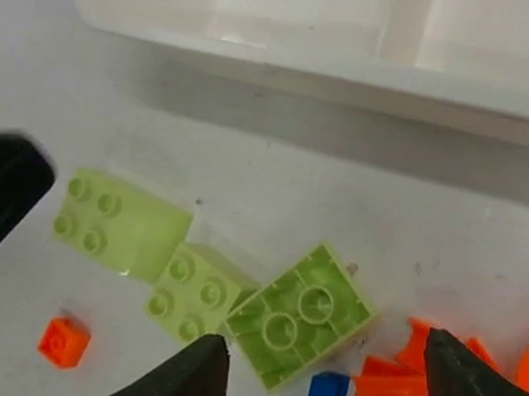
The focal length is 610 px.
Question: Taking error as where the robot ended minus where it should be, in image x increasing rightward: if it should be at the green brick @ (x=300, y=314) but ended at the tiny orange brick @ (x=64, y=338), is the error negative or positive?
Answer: negative

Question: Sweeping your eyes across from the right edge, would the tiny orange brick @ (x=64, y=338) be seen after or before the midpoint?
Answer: after

